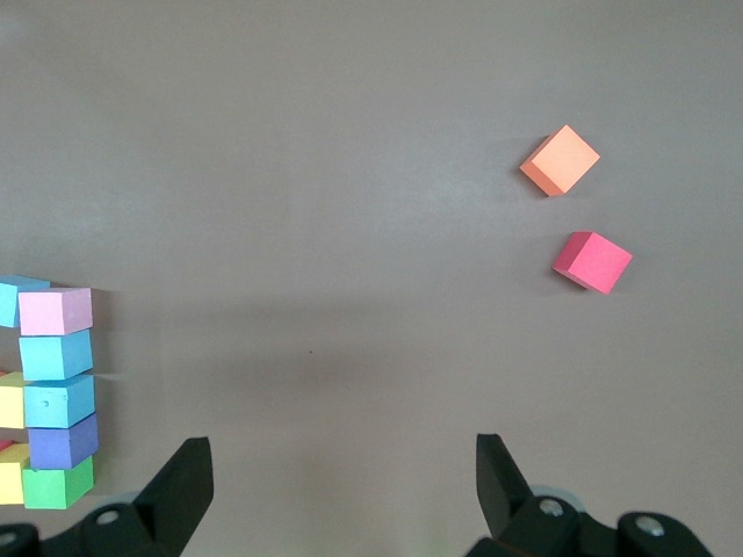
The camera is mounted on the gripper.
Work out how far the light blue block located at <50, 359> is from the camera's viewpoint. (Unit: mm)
Depth: 615mm.
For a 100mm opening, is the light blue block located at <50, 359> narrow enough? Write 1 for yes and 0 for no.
1
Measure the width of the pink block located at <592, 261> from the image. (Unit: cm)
roughly 8cm
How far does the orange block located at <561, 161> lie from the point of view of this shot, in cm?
Looks like 56cm.
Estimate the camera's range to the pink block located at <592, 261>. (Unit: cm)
Around 57cm.
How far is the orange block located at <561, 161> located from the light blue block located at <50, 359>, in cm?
Roughly 73cm in a straight line.
